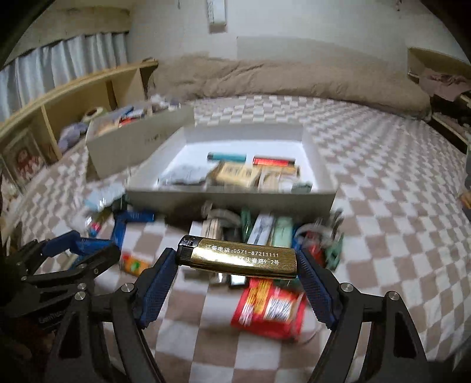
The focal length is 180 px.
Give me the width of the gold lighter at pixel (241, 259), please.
2.2 cm
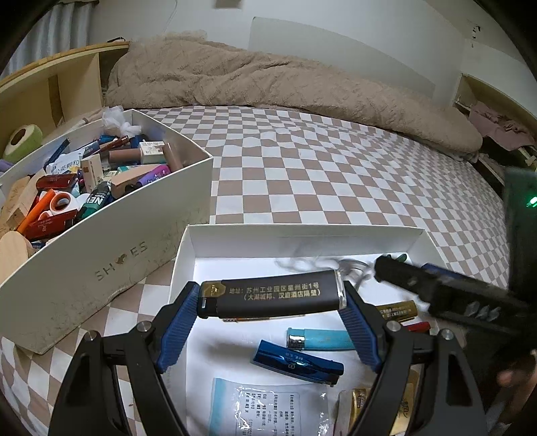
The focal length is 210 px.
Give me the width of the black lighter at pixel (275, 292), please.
2.2 cm
